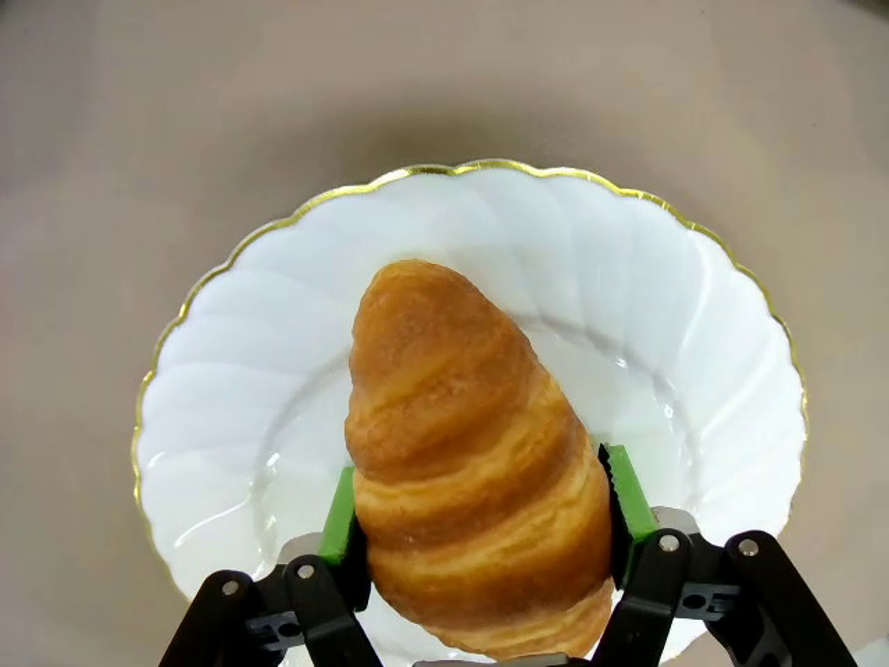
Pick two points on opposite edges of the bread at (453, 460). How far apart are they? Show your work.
Real size ≈ 5.5 cm
Opposite edges: (356, 467), (592, 451)
Size in pixels = √((592 − 356)² + (467 − 451)²) = 237 px
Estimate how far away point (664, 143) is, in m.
0.12
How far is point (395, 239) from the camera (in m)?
0.12
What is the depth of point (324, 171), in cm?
12.1
